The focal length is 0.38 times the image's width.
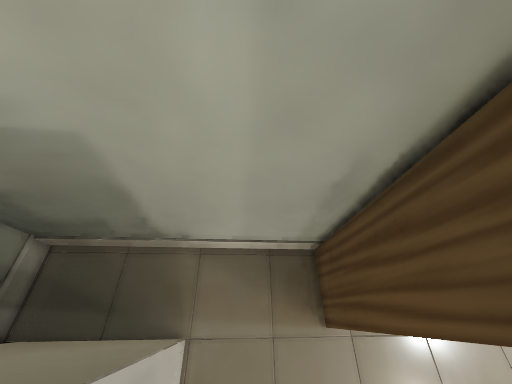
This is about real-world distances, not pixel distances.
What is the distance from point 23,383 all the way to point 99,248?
754mm

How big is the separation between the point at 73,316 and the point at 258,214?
2.538ft

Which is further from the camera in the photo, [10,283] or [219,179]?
[10,283]

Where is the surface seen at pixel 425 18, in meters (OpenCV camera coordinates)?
(0.185, -0.189, 0.228)

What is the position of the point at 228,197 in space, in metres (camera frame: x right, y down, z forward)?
(-0.074, 0.015, 0.562)

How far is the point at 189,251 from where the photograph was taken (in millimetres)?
909

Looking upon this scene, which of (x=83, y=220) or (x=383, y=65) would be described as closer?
(x=383, y=65)

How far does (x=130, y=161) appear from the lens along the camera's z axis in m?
0.430

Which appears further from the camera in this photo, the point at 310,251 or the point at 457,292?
the point at 310,251

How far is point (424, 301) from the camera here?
0.391 meters

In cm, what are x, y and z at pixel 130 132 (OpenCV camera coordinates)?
(-21.8, -10.3, 36.3)

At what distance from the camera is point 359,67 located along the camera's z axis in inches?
10.70

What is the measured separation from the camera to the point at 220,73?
277 millimetres

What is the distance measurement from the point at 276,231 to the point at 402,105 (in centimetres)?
56.5

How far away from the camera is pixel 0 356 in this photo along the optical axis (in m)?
0.420

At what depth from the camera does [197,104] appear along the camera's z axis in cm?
31.7

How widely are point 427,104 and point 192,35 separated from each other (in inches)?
13.70

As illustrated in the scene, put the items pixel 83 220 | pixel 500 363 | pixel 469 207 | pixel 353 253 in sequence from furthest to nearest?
pixel 500 363 > pixel 83 220 > pixel 353 253 > pixel 469 207

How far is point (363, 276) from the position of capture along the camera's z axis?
0.580 meters

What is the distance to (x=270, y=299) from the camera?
840mm

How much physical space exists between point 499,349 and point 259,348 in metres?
0.948

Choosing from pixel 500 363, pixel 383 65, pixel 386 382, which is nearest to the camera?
pixel 383 65

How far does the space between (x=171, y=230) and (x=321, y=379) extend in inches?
29.24
